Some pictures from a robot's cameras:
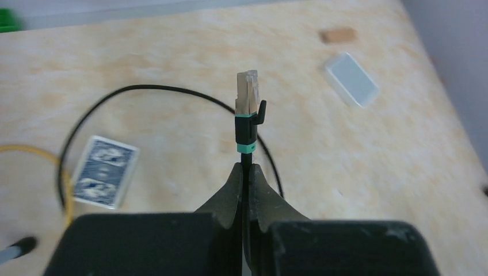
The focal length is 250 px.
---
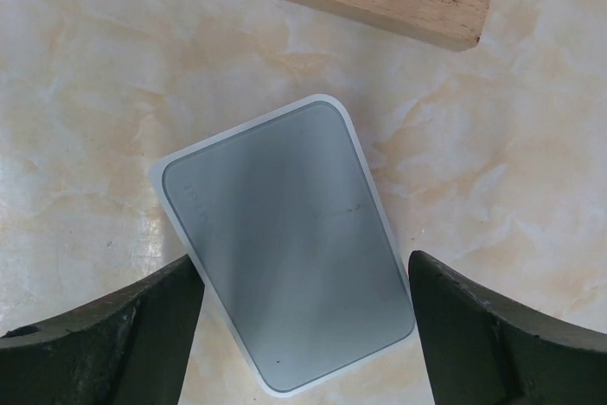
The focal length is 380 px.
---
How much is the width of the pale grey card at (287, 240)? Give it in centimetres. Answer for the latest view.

Roughly 7.0 cm.

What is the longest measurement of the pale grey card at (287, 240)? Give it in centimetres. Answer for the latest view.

Roughly 9.8 cm.

